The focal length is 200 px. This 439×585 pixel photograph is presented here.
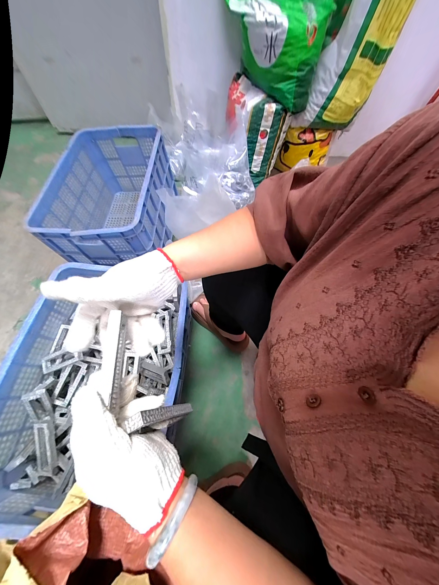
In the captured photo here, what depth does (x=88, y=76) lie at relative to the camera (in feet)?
3.112

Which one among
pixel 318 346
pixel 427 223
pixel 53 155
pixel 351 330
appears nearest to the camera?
pixel 427 223

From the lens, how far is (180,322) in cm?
48.7

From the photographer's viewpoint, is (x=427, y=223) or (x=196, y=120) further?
(x=196, y=120)

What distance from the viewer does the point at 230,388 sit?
68.6 cm

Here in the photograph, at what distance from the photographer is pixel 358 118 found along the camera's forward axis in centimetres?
102.3

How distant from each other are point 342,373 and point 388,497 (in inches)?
3.10

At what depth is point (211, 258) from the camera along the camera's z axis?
280 mm

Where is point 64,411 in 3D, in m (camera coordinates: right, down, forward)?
(-0.383, 0.294, 0.500)

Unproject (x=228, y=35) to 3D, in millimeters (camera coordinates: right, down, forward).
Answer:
(29, -828, 654)

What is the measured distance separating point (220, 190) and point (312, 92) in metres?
0.672

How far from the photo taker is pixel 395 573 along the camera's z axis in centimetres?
11.5

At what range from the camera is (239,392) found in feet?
2.236

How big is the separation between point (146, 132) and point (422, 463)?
3.385ft

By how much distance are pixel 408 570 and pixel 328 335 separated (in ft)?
0.448

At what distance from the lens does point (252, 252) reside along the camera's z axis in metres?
0.300

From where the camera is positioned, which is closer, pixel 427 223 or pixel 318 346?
pixel 427 223

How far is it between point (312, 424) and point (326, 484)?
0.038m

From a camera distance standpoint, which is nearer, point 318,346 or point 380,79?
point 318,346

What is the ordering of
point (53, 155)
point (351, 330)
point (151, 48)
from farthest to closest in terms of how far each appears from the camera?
point (53, 155) > point (151, 48) > point (351, 330)

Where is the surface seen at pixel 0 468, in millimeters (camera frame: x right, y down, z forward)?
(-461, 371, 427)

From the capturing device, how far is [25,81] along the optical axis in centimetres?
97.1

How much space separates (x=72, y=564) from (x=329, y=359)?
405mm
